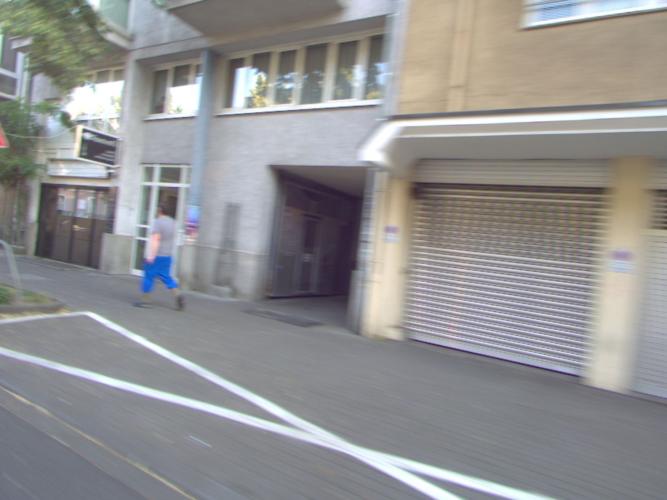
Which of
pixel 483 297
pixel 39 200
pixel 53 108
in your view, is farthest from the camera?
pixel 39 200

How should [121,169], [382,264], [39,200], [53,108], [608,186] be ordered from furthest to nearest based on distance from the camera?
[39,200]
[53,108]
[121,169]
[382,264]
[608,186]

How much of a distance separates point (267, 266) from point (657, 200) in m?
7.10

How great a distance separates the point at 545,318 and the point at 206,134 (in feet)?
26.1

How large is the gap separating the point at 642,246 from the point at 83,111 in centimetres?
1407

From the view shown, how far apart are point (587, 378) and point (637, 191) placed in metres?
2.55

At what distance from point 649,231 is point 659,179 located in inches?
26.1

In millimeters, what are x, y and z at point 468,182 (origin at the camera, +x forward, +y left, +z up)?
(6943, -2146, 1027)

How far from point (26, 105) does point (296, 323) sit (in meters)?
12.1

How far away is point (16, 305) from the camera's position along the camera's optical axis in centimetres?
653

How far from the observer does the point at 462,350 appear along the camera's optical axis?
700cm

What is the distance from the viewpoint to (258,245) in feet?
31.2

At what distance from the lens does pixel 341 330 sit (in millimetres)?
7586

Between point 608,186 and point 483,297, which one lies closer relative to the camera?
point 608,186

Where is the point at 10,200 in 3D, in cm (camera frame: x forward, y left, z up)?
(1397, 1037, 153)

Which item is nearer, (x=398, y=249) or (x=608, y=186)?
(x=608, y=186)

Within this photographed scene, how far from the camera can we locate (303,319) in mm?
8230

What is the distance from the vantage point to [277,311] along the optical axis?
8.78 m

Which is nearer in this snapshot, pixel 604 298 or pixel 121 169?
pixel 604 298

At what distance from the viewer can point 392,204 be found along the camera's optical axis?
292 inches

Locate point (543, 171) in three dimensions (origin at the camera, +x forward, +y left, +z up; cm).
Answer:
(641, -309, 111)

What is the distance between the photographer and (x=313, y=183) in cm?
1130

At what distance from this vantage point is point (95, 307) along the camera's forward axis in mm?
7214
